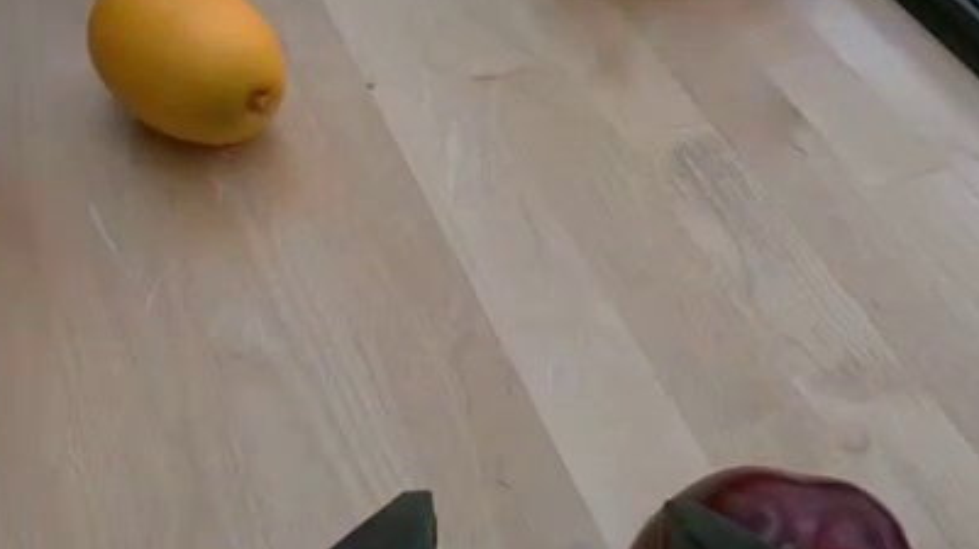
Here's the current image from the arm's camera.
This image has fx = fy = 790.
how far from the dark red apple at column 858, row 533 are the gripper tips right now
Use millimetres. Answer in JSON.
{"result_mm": 92}
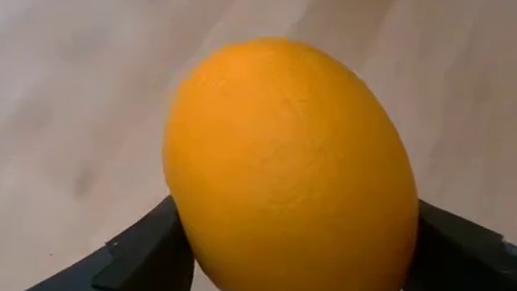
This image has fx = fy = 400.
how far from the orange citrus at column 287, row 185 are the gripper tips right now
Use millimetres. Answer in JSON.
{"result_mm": 41}
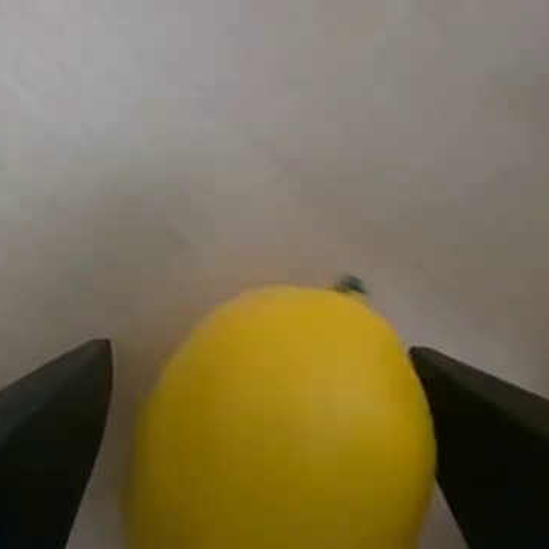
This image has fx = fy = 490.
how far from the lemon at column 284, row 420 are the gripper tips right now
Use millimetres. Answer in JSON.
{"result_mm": 36}
